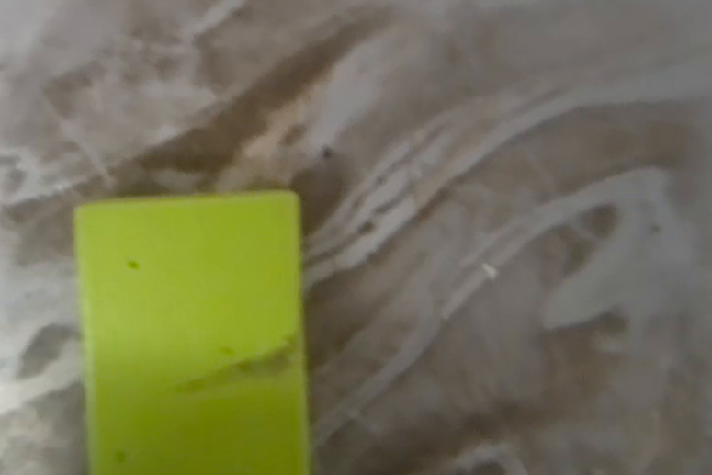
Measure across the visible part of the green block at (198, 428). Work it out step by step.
True span ~ 3.0 cm
Edge pixels: (88, 435), (307, 422)
Apparent span = sqrt((307 - 88)**2 + (435 - 422)**2) = 219 px
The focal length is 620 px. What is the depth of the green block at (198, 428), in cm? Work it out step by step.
Depth = focal length * true span / apparent span = 620 * 3.0 / 219 = 8.5 cm
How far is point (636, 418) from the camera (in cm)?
10.4
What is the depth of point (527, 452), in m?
0.103
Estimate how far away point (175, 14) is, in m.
0.095
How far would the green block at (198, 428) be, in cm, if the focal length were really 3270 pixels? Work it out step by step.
Depth = focal length * true span / apparent span = 3270 * 3.0 / 219 = 44.8 cm
